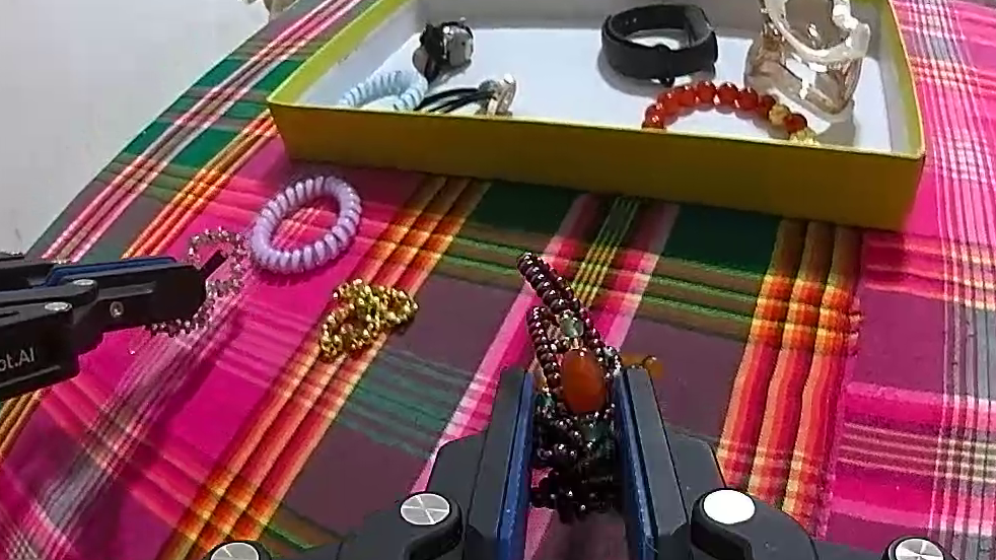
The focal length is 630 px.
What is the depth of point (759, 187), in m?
0.21
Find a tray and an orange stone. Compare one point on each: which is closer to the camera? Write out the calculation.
Tray: pixel (575, 130), depth ≈ 21.7 cm
Orange stone: pixel (581, 372), depth ≈ 11.1 cm
Comparison: 11.1 < 21.7
Closer to the camera: orange stone
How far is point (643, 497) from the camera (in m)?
0.08
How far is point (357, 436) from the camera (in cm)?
17.6
